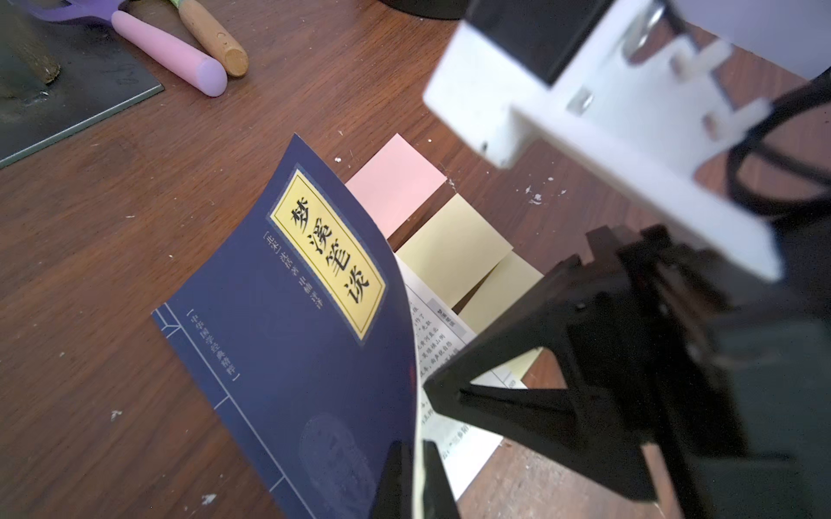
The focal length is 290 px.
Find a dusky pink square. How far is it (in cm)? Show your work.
Location: (396, 181)
Opposite edges: (369, 160), (416, 208)
Apparent span = sqrt((416 - 369)^2 + (208 - 160)^2) = 67 px
Real span: about 5.4 cm
Depth = focal length * real span / apparent span = 290 * 5.4 / 67 = 23.4 cm
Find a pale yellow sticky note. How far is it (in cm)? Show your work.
Location: (457, 247)
Opposite edges: (426, 222), (481, 278)
Apparent span = sqrt((481 - 426)^2 + (278 - 222)^2) = 78 px
Real span: about 5.4 cm
Depth = focal length * real span / apparent span = 290 * 5.4 / 78 = 20.1 cm
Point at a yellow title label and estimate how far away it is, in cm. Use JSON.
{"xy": [313, 228], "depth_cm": 16.6}
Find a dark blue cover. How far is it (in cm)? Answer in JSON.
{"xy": [290, 390], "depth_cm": 15.8}
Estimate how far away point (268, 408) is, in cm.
15.7
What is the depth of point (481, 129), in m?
0.08
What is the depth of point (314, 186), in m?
0.16
